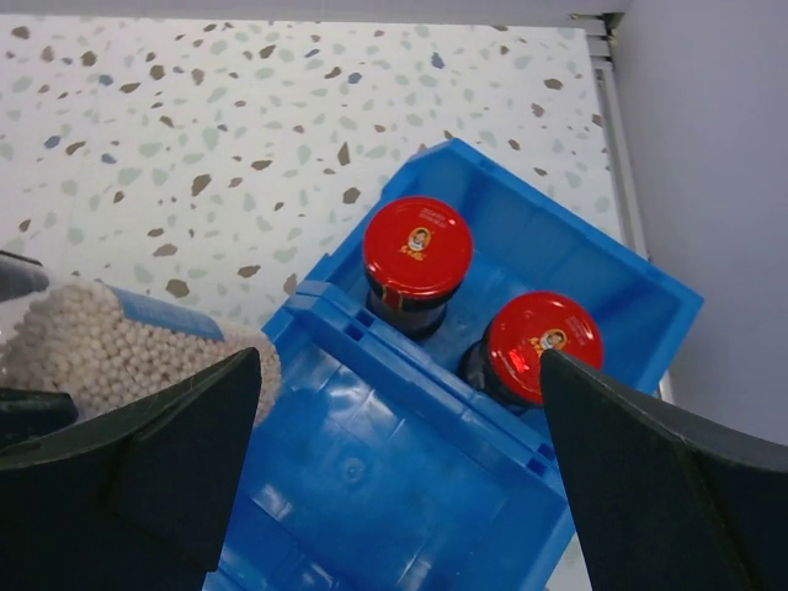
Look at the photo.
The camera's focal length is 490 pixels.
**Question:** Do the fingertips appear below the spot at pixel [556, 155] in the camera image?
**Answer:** Yes.

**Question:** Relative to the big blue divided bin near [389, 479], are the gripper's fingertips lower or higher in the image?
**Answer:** Higher.

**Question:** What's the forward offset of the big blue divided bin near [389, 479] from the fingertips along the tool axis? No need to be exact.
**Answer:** Approximately 0.05 meters.

